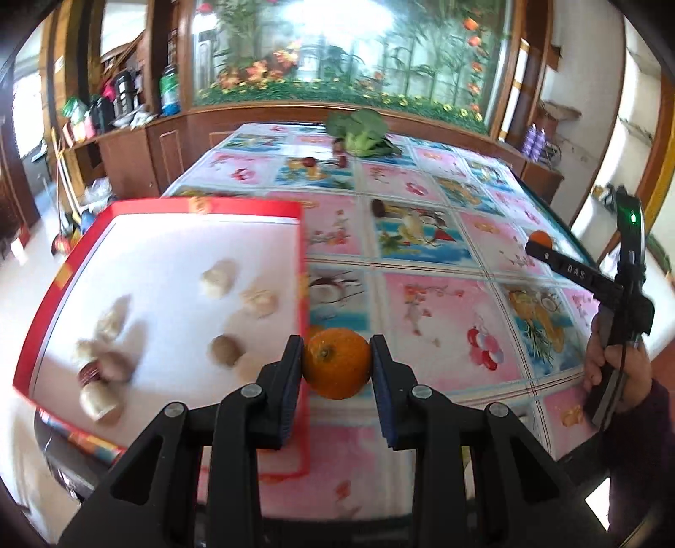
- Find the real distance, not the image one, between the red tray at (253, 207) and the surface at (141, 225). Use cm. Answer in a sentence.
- The straight-line distance between the red tray at (253, 207) and the surface at (141, 225) is 14.9 cm.
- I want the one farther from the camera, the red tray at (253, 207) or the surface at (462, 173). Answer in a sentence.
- From the camera's viewpoint, the farther of the red tray at (253, 207) and the surface at (462, 173) is the surface at (462, 173).
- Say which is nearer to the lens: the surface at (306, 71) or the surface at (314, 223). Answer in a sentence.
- Of the surface at (306, 71) and the surface at (314, 223), the one in front from the camera's view is the surface at (314, 223).
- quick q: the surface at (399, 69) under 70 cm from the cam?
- no
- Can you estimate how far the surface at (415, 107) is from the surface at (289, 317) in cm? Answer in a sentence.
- The surface at (289, 317) and the surface at (415, 107) are 143.0 cm apart.
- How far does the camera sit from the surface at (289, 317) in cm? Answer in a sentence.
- Relative to the camera, the surface at (289, 317) sits at a depth of 20.2 cm.
